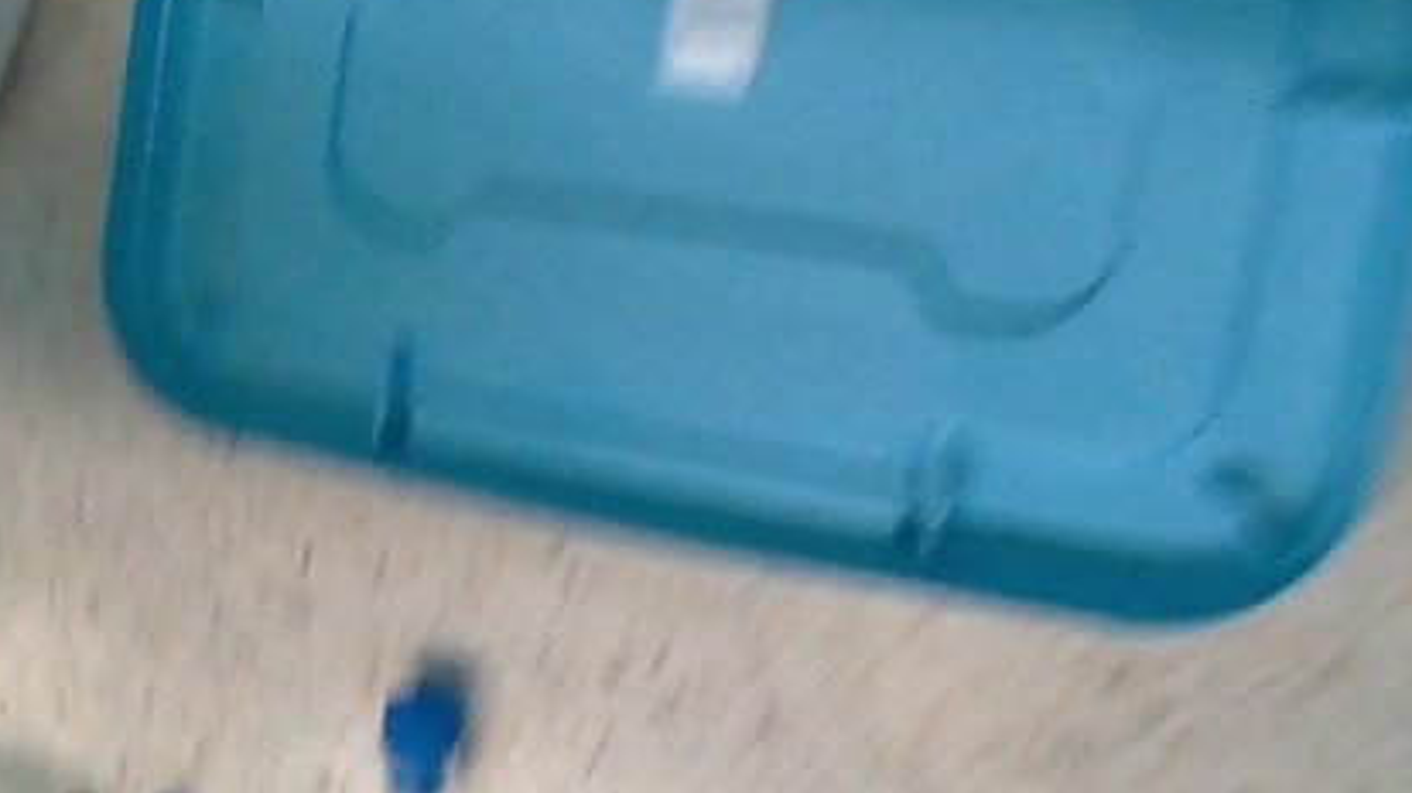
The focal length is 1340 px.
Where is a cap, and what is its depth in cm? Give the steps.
Pixel: (422, 729)
Edges: (385, 724), (467, 735)
Size in pixels = sqrt((467 - 385)^2 + (735 - 724)^2) = 83 px
True size ≈ 1.6 cm
Distance from the camera = focal length * true size / size in pixels = 1340 * 1.6 / 83 = 25.8 cm
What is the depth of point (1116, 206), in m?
0.230
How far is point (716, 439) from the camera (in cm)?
25.2
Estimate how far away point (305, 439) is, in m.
0.274
